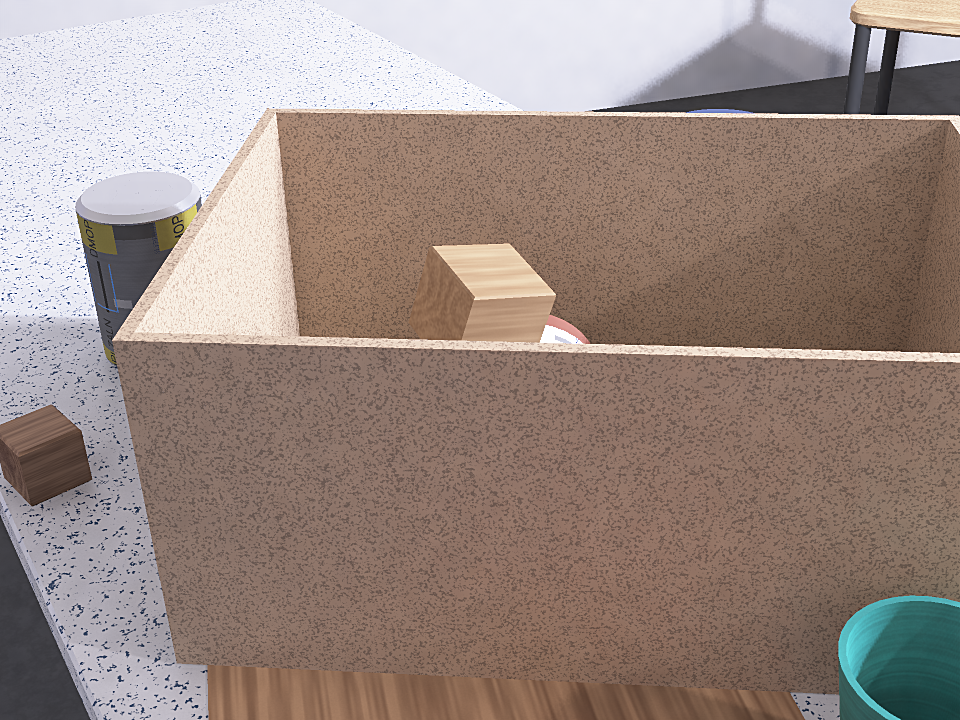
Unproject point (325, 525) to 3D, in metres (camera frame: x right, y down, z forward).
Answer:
(-0.064, 0.069, 0.507)

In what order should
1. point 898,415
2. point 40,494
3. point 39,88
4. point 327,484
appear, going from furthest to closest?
point 39,88 > point 40,494 > point 327,484 > point 898,415

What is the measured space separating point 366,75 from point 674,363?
35.22 inches

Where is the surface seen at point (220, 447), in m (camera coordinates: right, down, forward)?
(-0.104, 0.035, 0.490)

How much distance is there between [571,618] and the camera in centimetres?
52.2

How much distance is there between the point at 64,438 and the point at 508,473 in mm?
288

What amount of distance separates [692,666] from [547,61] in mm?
2584

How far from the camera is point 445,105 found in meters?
1.19

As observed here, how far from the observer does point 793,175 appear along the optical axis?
2.225ft

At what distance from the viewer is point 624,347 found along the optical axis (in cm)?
45.7

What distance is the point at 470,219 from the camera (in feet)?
2.32

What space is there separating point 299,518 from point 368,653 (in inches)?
3.10

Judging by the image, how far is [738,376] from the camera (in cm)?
45.4

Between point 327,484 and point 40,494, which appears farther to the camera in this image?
point 40,494

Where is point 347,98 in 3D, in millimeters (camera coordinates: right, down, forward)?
(-132, -260, 1214)

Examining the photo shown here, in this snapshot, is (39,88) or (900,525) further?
(39,88)

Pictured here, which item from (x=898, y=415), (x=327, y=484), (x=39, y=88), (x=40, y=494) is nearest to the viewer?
(x=898, y=415)

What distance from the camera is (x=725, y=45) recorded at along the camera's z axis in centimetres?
310.5

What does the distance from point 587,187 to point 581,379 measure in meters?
0.26

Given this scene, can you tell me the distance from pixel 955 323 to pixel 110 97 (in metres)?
0.89

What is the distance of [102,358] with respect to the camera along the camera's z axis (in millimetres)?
790

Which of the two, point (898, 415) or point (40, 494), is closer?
point (898, 415)

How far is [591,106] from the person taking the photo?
10.061 ft
